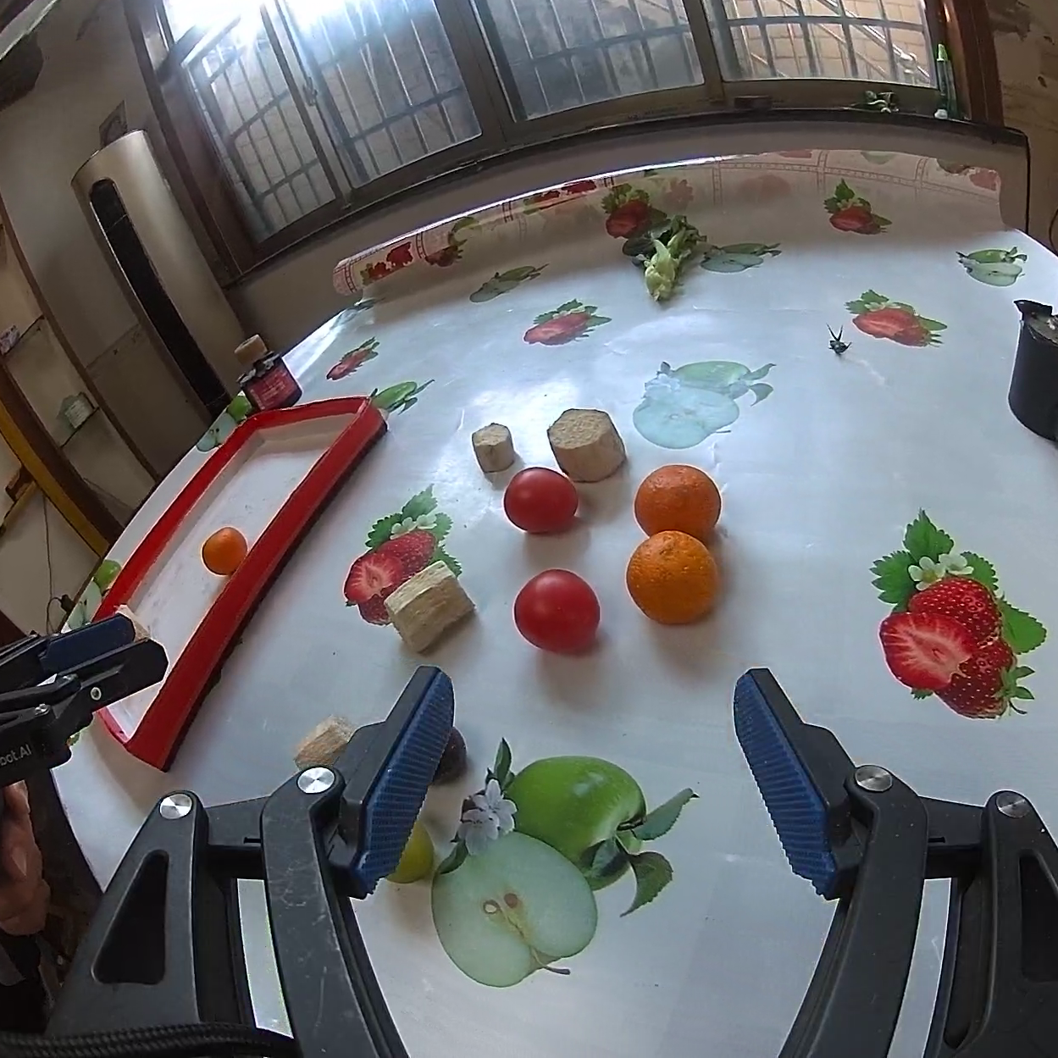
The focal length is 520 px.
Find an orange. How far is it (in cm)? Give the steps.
Pixel: (673, 573)
Endpoints: (672, 530), (672, 623)
Size in the image = 623 - 530 = 93 px
Physical size ≈ 3.5 cm
Distance from the camera = focal length · physical size / size in the image = 520 · 3.5 / 93 = 19.6 cm
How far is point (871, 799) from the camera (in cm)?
6.7
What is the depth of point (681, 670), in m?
0.187
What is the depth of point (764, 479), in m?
0.240
